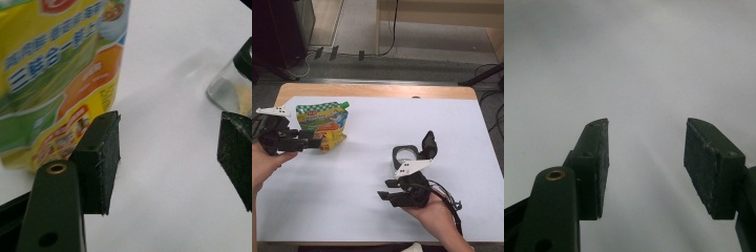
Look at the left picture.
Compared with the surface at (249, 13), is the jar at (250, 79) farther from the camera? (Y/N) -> N.
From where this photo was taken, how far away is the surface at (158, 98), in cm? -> 30.2 cm.
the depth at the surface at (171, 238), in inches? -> Somewhere near 8.6 in.
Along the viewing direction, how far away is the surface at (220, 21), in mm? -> About 443 mm.
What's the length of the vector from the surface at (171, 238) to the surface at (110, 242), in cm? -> Approximately 6.0 cm.
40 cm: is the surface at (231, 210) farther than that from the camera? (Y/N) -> N.
